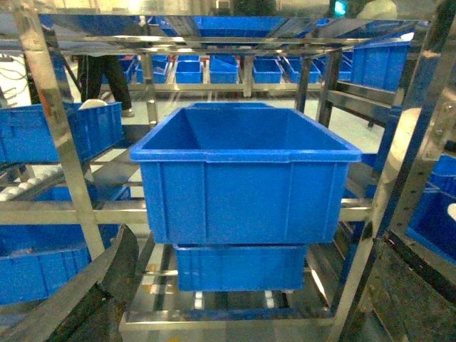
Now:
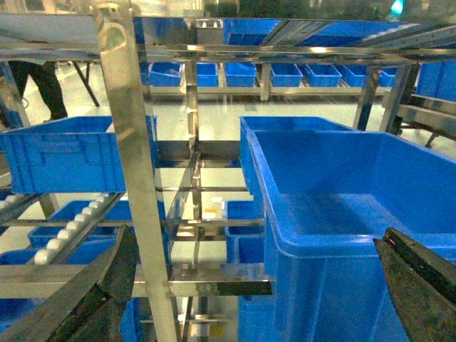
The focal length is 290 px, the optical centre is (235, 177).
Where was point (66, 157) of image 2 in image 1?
[32, 130]
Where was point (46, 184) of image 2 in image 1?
[17, 154]
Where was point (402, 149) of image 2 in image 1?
[295, 119]
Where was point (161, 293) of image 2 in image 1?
[89, 220]
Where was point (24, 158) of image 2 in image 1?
out of view
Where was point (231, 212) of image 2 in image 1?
hidden
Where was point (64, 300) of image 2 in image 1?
on the gripper
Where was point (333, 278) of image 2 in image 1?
[166, 178]
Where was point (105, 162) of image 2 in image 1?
hidden
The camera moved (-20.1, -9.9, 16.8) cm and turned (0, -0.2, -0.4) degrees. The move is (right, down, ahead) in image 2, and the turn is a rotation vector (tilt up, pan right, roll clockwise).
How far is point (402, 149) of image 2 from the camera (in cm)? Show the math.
Match in image 1: (295, 119)
Lens distortion: small
With the camera's turn undone = (295, 119) rotated by (0, 0.2, 0.4) degrees = (296, 119)
Disparity in x = 296 - 402 = -106 px
Pixels from centre = 296 - 235 = 61 px
Depth = (focal length · move right - pixels from centre · move ahead) / disparity = (290 · (-20.1) - 61 · 16.8) / (-106) = (-5829 - 1024.8) / (-106) = -6853.8 / (-106) = 64.7 cm
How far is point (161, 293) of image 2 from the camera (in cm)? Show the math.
Match in image 1: (89, 220)
Lens distortion: small
With the camera's turn undone = (89, 220) rotated by (0, 0.2, 0.4) degrees = (90, 219)
Disparity in y = 219 - 293 = -74 px
Pixels from centre = 219 - 177 = 42 px
Depth = (focal length · move down - pixels from centre · move ahead) / disparity = (290 · (-9.9) - 42 · 16.8) / (-74) = (-2871 - 705.6) / (-74) = -3576.6 / (-74) = 48.3 cm
